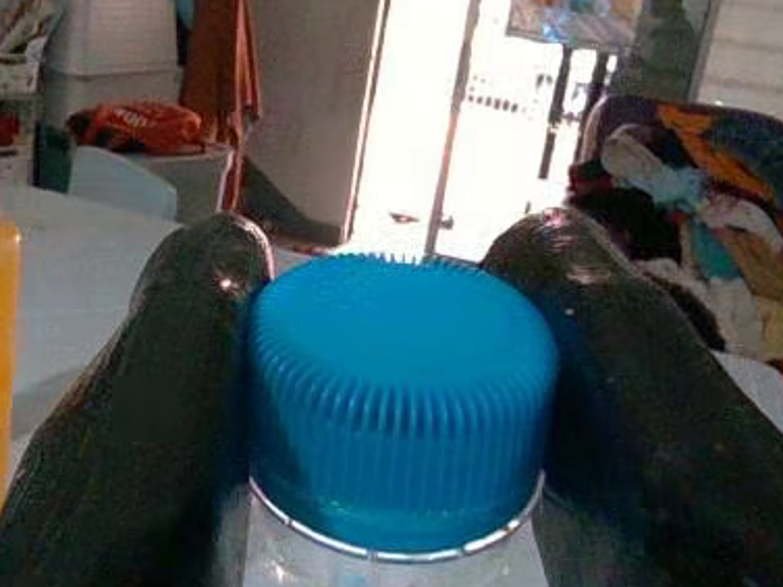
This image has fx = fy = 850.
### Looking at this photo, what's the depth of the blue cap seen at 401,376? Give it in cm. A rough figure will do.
7 cm

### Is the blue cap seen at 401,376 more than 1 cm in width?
yes

